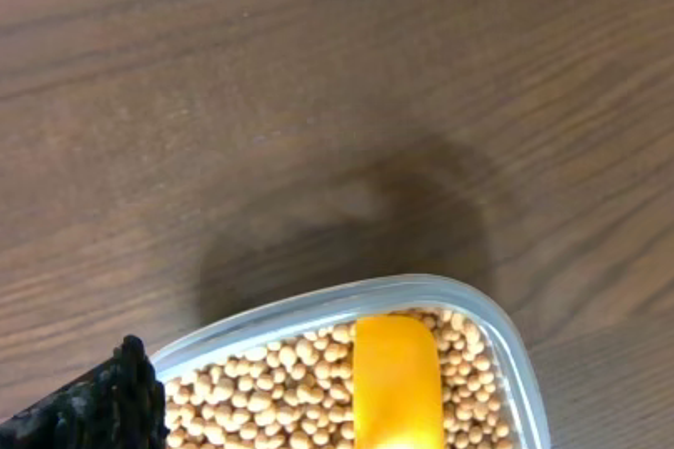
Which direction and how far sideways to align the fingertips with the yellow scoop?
4 millimeters to the left

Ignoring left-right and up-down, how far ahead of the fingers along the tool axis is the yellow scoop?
79 millimeters

